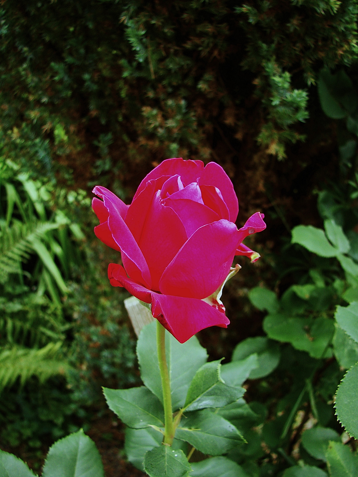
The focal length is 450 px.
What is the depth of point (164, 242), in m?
0.213
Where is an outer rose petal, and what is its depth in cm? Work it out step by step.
Location: (171, 308)
Edges: (108, 275), (225, 327)
Apparent span = √((225 - 108)² + (327 - 275)²) = 128 px
Real span ≈ 5.7 cm
Depth = focal length × real span / apparent span = 450 × 5.7 / 128 = 20.0 cm
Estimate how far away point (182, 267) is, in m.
0.203
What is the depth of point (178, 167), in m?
0.243
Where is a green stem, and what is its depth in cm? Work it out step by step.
Location: (165, 386)
Edges: (157, 321), (171, 445)
Apparent span = √((171 - 157)² + (445 - 321)²) = 125 px
Real span ≈ 6.8 cm
Depth = focal length × real span / apparent span = 450 × 6.8 / 125 = 24.5 cm
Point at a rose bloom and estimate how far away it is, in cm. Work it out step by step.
Location: (176, 242)
Edges: (168, 159), (186, 338)
Apparent span = √((186 - 168)² + (338 - 159)²) = 180 px
Real span ≈ 8.4 cm
Depth = focal length × real span / apparent span = 450 × 8.4 / 180 = 21.0 cm
